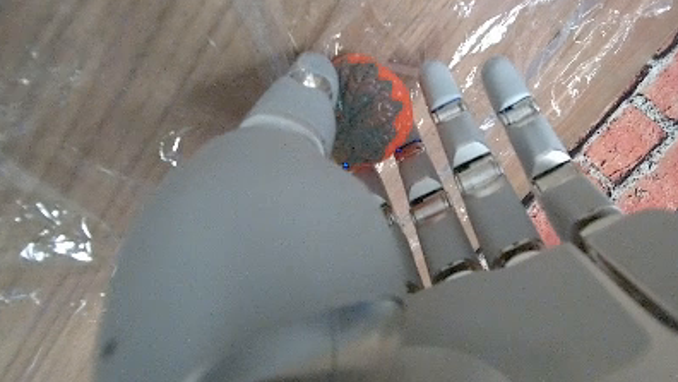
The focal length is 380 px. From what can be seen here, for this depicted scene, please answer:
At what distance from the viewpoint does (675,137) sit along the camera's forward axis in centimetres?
40.4

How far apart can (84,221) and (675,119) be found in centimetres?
57.4

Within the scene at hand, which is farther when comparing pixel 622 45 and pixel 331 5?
pixel 622 45

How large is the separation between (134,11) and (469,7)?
0.14m

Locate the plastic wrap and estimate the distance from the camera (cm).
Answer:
(23, 119), 11.9 cm

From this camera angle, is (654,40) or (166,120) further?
(654,40)

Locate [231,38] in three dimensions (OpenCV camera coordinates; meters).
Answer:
(-0.034, -0.046, 0.132)

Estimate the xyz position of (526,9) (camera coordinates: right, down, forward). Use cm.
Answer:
(11.2, -10.0, 20.8)

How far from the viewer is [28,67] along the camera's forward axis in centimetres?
11.2

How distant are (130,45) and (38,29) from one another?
0.75 inches

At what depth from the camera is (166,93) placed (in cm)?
13.4

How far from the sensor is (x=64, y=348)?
189 mm

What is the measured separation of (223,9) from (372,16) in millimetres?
59

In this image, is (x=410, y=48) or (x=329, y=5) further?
(x=410, y=48)

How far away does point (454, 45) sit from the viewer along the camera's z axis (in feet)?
0.64

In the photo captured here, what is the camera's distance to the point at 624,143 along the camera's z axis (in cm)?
43.6

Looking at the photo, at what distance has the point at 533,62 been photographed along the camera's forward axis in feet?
0.83

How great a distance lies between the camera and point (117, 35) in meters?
0.12
